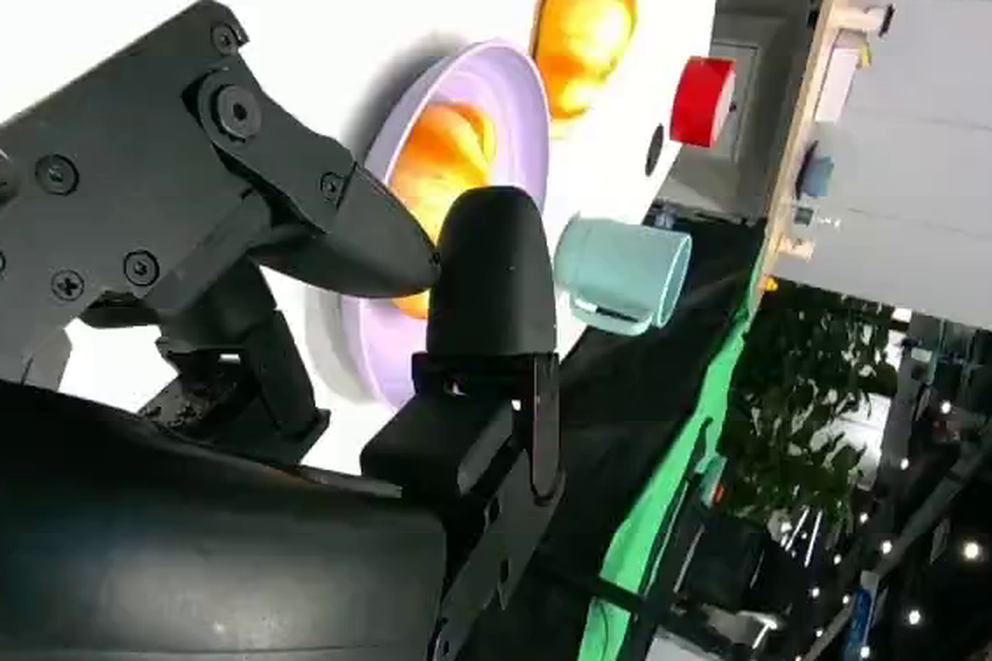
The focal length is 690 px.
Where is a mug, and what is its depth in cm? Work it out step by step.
Pixel: (621, 272)
Edge pixels: (607, 330), (628, 225)
Apparent size = √((628 − 607)² + (330 − 225)²) = 107 px
Real size ≈ 8.6 cm
Depth = focal length × real size ÷ apparent size = 690 × 8.6 ÷ 107 = 55.5 cm
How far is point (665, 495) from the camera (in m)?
0.998
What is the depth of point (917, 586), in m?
4.169
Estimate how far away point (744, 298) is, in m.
1.085
